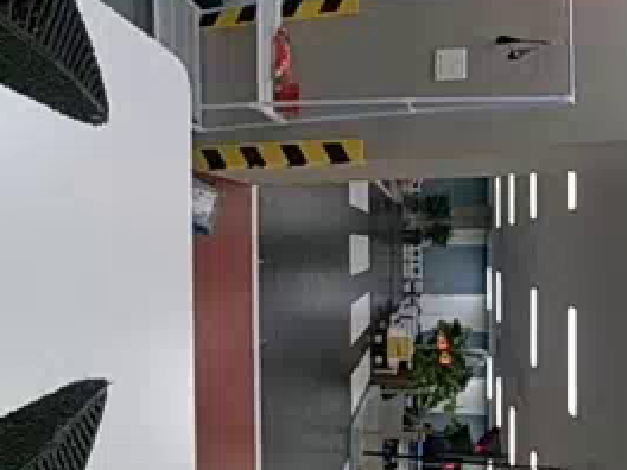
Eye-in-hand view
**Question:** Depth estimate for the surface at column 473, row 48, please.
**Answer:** 207.9 cm.

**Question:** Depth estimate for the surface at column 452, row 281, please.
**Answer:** 1141.7 cm.

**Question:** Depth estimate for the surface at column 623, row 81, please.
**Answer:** 194.0 cm.

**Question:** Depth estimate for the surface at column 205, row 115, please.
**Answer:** 234.0 cm.

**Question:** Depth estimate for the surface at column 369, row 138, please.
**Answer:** 217.6 cm.

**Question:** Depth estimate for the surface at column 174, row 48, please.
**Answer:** 212.8 cm.

